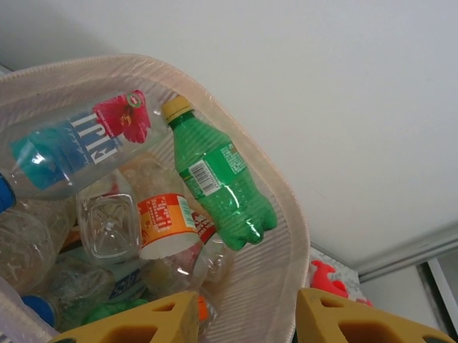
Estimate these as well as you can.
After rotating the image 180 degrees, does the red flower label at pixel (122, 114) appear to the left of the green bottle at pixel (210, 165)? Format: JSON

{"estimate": "no"}

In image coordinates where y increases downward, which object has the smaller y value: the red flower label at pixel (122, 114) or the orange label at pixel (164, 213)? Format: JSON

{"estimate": "the red flower label"}

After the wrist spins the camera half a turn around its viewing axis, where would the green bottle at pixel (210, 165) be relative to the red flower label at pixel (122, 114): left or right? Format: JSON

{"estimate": "left"}

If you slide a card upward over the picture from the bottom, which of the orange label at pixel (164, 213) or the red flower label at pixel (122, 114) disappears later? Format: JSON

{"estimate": "the red flower label"}

